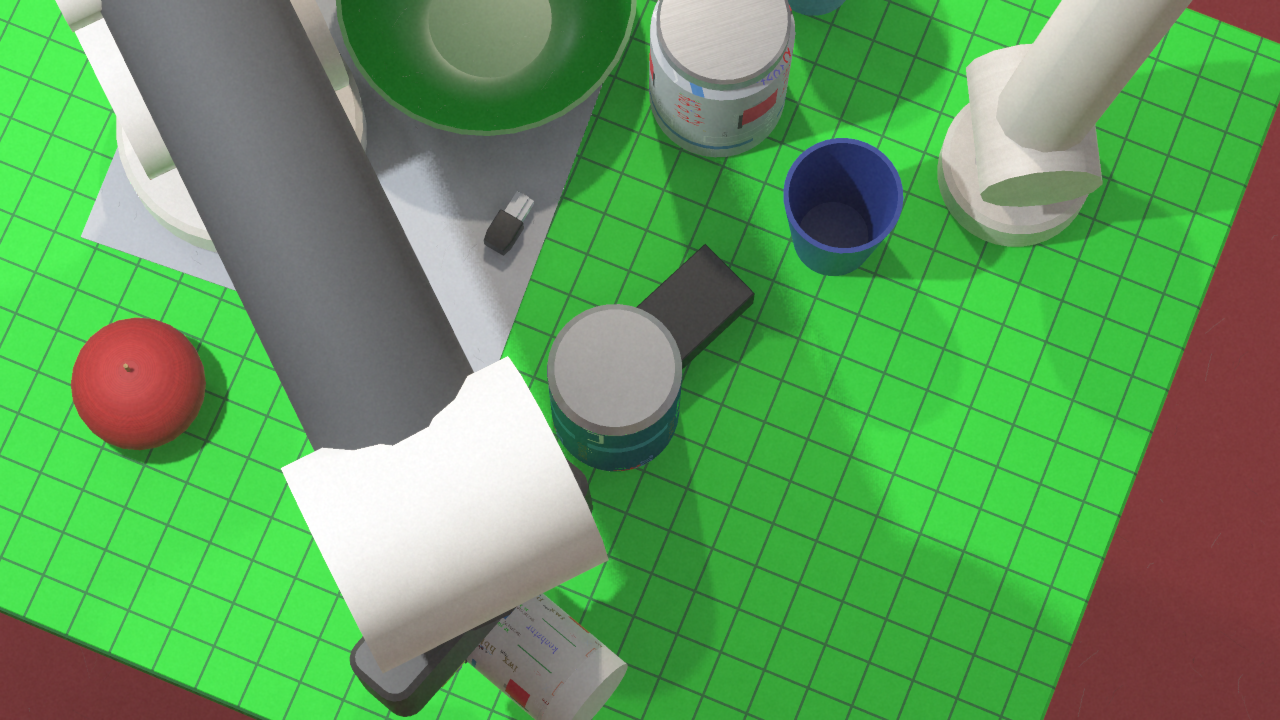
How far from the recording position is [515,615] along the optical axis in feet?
5.242

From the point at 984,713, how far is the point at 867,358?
0.711ft

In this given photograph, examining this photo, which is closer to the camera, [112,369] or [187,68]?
[187,68]

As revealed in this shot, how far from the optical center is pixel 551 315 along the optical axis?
1751mm

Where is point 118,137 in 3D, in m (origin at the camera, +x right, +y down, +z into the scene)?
(-0.304, -0.130, 1.739)

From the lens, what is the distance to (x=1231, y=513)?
268.5 centimetres

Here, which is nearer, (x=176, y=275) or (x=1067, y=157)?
(x=1067, y=157)

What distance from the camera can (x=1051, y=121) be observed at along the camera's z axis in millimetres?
1593

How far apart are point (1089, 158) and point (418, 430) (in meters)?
0.464

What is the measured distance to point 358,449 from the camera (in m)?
1.385

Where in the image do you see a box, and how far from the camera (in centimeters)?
(698, 302), 172.7 centimeters

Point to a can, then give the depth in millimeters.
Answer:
(615,387), 1628 millimeters

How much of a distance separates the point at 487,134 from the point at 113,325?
23.9cm

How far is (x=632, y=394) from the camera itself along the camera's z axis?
1627 mm

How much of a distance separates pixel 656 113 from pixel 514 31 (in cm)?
10.3

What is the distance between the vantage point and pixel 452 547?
1.365m

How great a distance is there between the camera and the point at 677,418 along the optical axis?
1711 mm

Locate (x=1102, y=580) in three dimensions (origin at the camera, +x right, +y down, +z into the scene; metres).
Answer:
(0.414, 0.197, 2.671)
